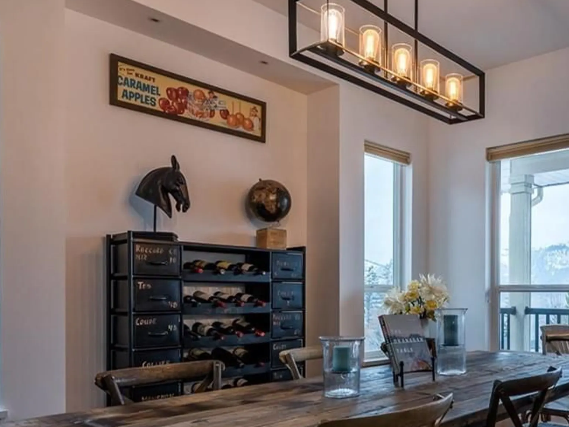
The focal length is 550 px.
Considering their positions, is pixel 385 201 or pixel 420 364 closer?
pixel 420 364

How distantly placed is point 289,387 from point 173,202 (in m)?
1.91

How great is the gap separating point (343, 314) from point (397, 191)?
134 cm

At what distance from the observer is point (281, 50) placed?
13.7ft

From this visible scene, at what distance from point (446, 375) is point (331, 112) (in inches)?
103

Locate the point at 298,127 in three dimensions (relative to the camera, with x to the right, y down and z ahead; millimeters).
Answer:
(191, -663, 4693)

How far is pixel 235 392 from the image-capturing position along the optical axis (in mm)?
2265

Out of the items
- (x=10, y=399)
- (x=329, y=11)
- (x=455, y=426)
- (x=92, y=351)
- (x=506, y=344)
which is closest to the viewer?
(x=455, y=426)

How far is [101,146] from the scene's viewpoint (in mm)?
3781

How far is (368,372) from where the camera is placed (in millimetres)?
2633

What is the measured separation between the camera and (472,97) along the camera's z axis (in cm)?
458

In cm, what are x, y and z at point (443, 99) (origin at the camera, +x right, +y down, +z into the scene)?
(84, -58, 281)

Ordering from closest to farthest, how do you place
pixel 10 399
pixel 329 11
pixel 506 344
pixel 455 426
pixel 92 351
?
pixel 455 426 → pixel 329 11 → pixel 10 399 → pixel 92 351 → pixel 506 344

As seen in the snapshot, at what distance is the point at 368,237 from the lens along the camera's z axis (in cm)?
467

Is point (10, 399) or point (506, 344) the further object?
point (506, 344)

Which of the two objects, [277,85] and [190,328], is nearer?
[190,328]

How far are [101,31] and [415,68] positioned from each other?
6.69ft

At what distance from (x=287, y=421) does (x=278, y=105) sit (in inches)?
128

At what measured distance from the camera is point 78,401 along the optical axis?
351 centimetres

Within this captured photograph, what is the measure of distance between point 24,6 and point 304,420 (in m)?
2.56

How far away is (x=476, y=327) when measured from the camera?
4505 mm

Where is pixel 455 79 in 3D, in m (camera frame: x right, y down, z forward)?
(0.93, -0.70, 2.90)

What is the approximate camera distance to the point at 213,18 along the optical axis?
387 cm
